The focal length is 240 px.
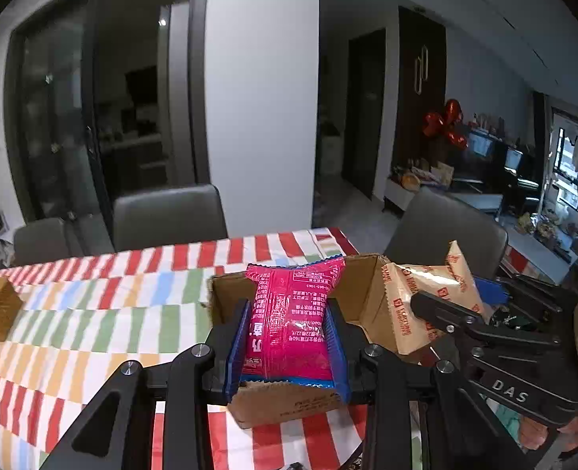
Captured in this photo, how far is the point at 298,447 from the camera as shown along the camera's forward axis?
0.217 m

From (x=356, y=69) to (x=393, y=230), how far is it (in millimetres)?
2240

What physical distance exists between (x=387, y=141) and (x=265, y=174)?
64.99 inches

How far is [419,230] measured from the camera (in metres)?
0.715

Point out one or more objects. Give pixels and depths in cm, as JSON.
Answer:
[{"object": "open cardboard box", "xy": [285, 400], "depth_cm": 18.7}, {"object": "striped colourful cloth", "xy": [91, 322], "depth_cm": 35.0}, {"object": "pink snack packet", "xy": [291, 322], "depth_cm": 10.5}]

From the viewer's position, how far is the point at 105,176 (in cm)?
121.8

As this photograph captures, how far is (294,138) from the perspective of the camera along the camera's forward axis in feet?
4.184

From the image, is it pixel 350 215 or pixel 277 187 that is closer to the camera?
pixel 277 187

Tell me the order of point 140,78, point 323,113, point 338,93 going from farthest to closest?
point 323,113, point 338,93, point 140,78

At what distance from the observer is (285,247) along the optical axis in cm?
60.8

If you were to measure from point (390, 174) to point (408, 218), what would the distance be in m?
1.818

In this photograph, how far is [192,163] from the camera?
1284mm

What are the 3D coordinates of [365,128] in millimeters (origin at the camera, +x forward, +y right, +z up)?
(2775, 967, 1351)

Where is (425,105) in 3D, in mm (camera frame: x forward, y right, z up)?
(1970, 1404, 1345)

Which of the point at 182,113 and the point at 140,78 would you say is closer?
the point at 182,113

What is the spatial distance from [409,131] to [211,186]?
224.3 cm

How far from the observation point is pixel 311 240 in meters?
0.634

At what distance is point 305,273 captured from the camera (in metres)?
0.125
